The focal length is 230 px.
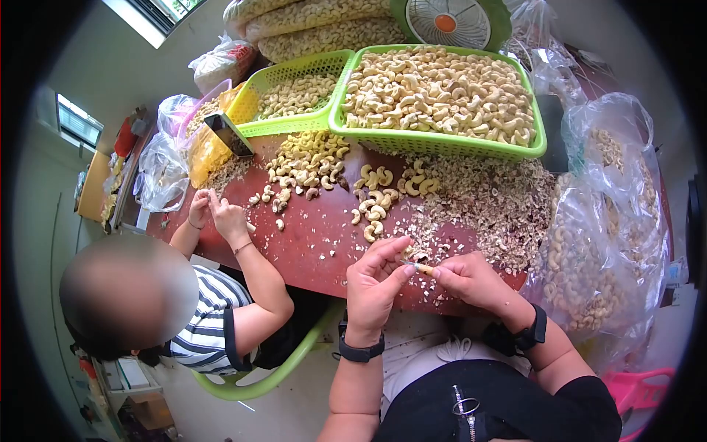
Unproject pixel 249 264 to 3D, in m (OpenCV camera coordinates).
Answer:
(-0.191, 0.057, 0.359)

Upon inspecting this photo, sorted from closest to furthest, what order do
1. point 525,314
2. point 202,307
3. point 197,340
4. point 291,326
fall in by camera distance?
point 525,314
point 197,340
point 202,307
point 291,326

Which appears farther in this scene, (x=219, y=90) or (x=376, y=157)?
(x=219, y=90)

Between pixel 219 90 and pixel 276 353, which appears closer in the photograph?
pixel 276 353

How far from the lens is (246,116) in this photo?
0.517 meters

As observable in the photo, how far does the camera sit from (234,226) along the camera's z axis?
0.355 meters

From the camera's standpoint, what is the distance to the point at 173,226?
56.8cm

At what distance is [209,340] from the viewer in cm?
26.8

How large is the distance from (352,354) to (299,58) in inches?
26.02

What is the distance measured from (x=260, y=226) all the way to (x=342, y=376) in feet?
1.059

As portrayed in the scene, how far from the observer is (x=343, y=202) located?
0.396 meters

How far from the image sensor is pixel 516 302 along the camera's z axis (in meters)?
0.226

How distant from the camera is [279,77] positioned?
505 millimetres

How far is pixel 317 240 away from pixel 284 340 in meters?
0.290

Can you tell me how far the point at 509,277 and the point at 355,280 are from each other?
24.0cm

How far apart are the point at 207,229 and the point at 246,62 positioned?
26.00 inches

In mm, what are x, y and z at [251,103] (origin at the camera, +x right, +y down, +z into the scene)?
(-310, -368, 522)

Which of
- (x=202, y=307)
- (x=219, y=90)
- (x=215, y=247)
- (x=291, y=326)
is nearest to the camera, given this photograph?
(x=202, y=307)

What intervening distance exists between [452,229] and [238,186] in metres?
0.480

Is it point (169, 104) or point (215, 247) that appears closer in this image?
point (215, 247)

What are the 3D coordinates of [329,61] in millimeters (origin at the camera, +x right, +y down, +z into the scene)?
(-76, -422, 442)

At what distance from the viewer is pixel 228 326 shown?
301 millimetres

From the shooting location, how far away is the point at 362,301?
24.4 cm
